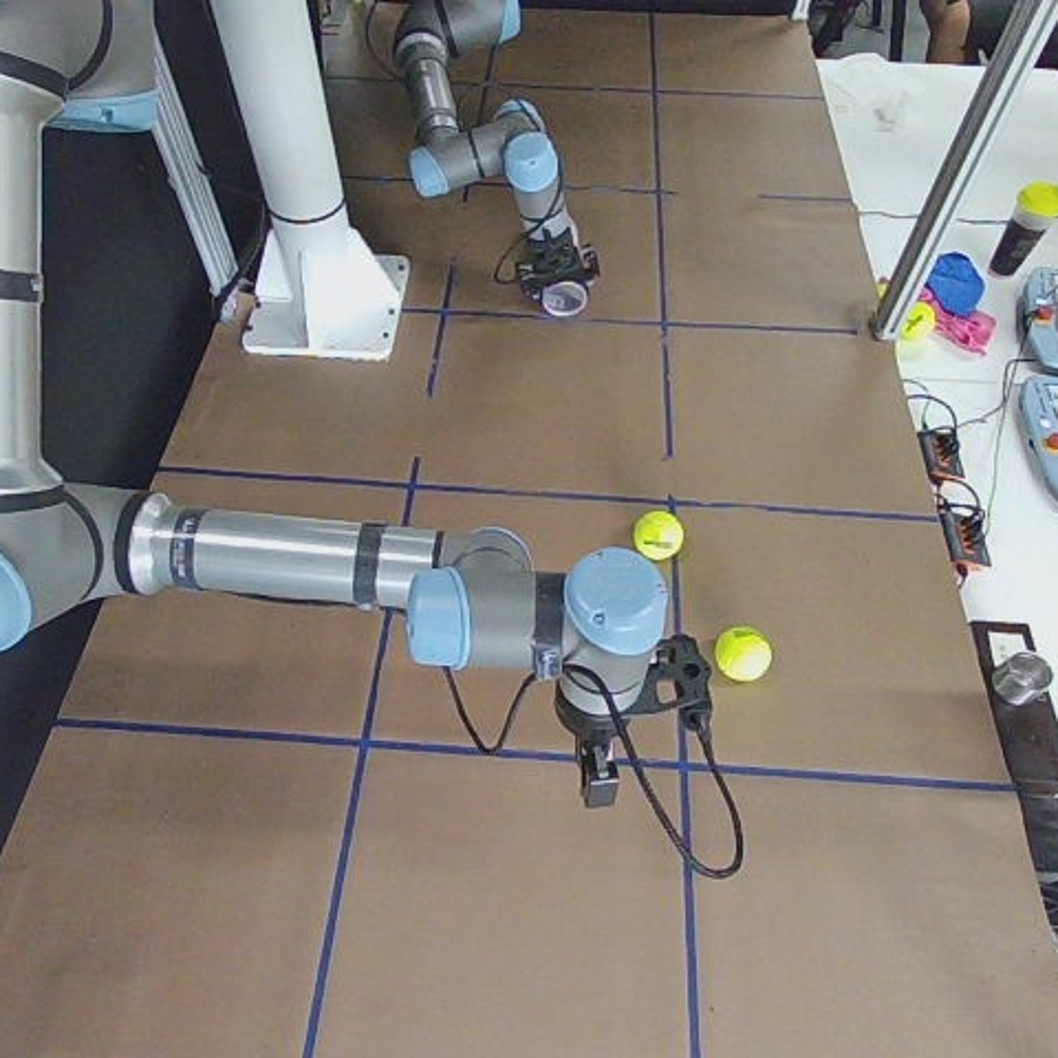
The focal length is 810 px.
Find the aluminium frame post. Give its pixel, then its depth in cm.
(959, 179), 117.8 cm
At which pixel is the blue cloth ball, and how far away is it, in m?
(955, 281), 1.670 m
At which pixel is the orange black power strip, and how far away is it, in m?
(940, 448), 1.382 m
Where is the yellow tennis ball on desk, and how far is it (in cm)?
(922, 320), 154.8 cm
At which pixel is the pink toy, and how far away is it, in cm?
(973, 331), 157.1 cm
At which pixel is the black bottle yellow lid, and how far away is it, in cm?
(1039, 203), 156.1 cm
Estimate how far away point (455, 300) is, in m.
1.499
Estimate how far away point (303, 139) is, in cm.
117.0
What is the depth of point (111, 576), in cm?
71.5
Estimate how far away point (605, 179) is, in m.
1.719
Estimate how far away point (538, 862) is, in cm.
94.2
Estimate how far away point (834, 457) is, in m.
1.290
